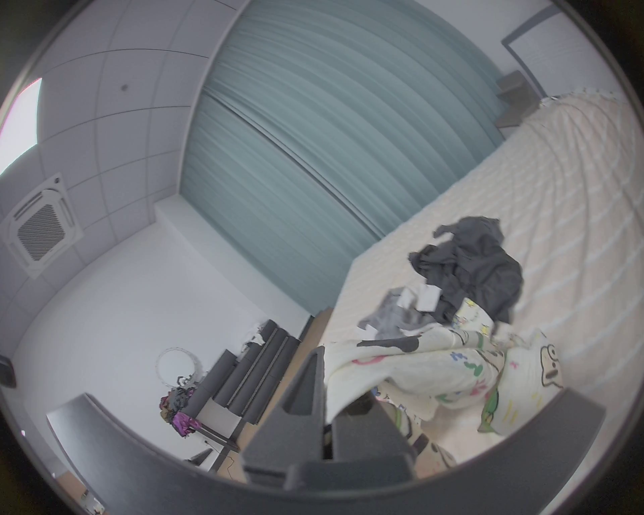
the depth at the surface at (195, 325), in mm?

Depth: 1820 mm.

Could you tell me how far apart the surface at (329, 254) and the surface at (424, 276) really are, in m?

I'd say 1.304 m.

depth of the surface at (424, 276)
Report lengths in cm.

Its depth is about 58.7 cm.

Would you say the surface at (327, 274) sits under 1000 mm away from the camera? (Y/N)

N

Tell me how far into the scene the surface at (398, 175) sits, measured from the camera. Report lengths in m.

Maybe 1.213 m.

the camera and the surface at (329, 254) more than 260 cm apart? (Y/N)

N

